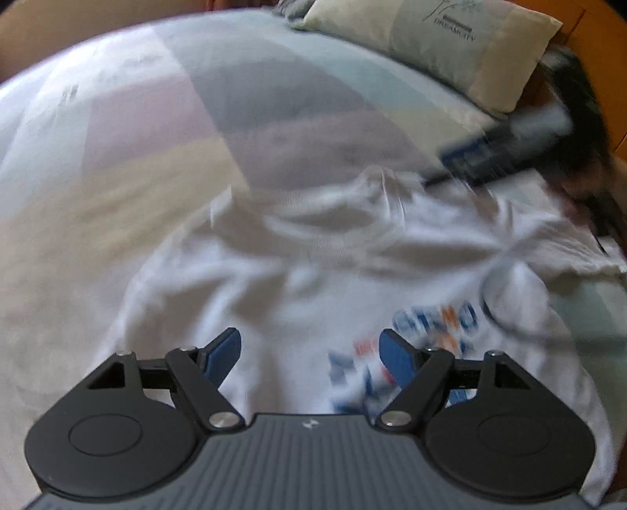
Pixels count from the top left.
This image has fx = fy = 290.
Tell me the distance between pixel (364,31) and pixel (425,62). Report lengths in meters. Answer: Roughly 0.191 meters in a straight line.
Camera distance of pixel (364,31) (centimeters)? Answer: About 58.6 centimeters.
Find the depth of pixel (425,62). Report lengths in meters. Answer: About 0.544 meters from the camera.
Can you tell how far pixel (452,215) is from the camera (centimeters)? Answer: Depth: 29.7 centimeters.
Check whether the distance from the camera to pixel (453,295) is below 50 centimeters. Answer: Yes
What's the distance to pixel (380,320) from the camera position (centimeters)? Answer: Somewhere near 21.9 centimeters.
